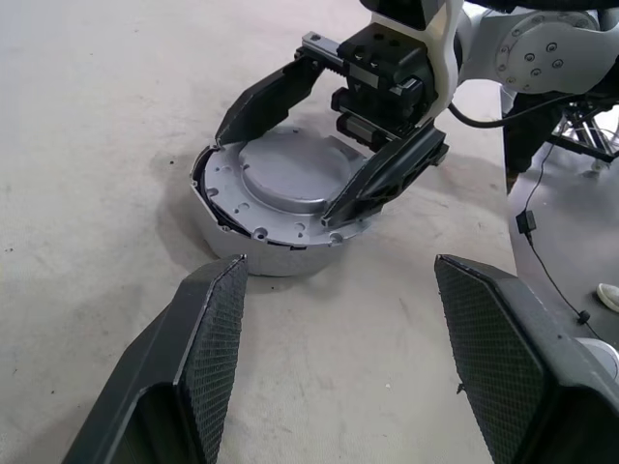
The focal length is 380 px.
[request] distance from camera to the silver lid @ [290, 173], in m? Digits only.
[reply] 0.195
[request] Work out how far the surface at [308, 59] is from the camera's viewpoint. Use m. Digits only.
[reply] 0.213
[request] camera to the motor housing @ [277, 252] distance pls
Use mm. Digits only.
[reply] 170
